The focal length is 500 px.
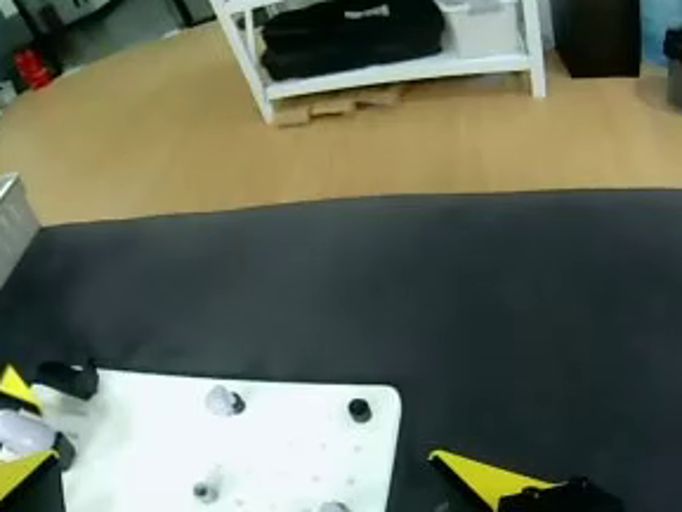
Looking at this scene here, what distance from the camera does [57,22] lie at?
3.78m

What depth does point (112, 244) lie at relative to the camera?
48.0cm

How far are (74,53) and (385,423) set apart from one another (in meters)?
4.97

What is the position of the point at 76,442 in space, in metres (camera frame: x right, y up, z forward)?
(-0.186, -0.134, 0.303)

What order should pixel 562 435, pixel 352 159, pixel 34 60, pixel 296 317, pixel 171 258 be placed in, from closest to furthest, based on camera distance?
pixel 562 435, pixel 296 317, pixel 171 258, pixel 352 159, pixel 34 60

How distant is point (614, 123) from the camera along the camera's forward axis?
1.58m

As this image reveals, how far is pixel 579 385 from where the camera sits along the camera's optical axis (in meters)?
0.26

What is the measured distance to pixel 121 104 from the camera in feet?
9.56

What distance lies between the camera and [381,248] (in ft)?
1.23

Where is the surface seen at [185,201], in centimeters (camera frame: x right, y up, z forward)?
(-60.9, 22.0, 190.2)

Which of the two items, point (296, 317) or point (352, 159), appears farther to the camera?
point (352, 159)

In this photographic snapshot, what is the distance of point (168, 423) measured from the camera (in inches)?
11.78

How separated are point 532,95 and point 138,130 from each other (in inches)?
78.32

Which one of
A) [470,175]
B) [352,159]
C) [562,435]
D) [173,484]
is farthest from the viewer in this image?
[352,159]

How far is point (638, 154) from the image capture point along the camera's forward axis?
145.1 cm

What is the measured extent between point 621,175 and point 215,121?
5.868 feet

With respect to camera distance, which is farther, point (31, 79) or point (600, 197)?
point (31, 79)

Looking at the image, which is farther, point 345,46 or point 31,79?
point 31,79

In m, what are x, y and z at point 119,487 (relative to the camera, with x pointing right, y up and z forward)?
(-0.138, -0.148, 0.271)

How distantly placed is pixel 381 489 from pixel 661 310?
209mm

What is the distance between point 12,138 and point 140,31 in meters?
1.44

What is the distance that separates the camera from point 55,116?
10.799ft

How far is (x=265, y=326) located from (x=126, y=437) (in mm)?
125
